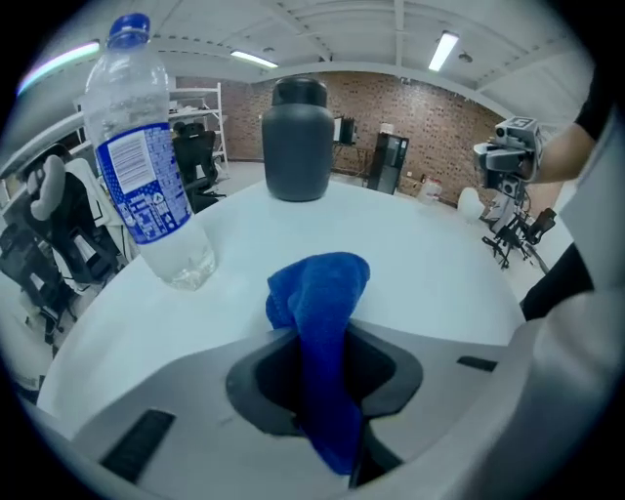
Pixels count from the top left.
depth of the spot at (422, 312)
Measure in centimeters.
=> The camera is 12.3 centimeters from the spot at (422, 312).
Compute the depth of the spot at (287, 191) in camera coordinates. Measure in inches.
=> The spot at (287, 191) sits about 10.3 inches away.
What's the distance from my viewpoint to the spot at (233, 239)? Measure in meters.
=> I'd say 0.185 meters.
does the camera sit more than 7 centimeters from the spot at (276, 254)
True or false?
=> true
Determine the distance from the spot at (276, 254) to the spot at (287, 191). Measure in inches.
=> It's about 5.6 inches.
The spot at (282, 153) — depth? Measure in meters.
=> It's 0.217 meters away.
